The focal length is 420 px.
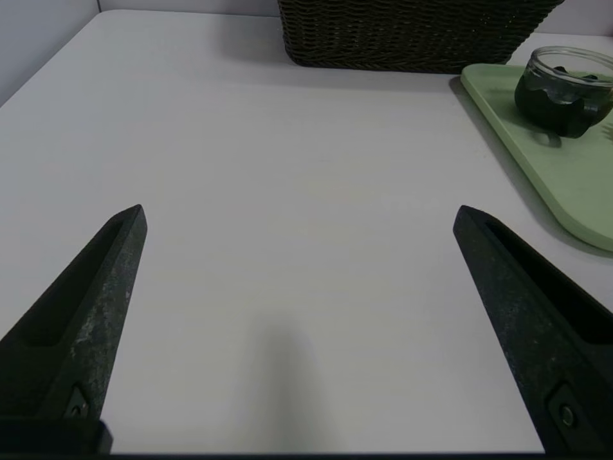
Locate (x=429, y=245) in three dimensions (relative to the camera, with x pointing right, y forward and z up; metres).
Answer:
(0.075, 0.265, -0.009)

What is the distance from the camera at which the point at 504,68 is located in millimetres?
451

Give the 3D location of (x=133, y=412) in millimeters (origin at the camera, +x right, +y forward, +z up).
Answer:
(-74, 171, -78)

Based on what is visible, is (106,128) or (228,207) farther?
(106,128)

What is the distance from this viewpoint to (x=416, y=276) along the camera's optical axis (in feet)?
0.804

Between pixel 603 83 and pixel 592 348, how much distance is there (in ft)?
1.118

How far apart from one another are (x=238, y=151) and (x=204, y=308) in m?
0.143

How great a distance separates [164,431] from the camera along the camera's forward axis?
0.168 m

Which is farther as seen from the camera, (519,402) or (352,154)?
(352,154)

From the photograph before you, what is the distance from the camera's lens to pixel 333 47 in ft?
1.393

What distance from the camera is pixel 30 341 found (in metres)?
0.070

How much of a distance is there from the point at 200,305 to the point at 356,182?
146 millimetres

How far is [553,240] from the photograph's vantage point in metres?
0.280

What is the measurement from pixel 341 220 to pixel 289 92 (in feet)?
0.566

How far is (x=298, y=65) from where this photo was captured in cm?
43.3

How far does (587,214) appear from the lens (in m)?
0.301

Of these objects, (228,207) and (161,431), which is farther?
(228,207)
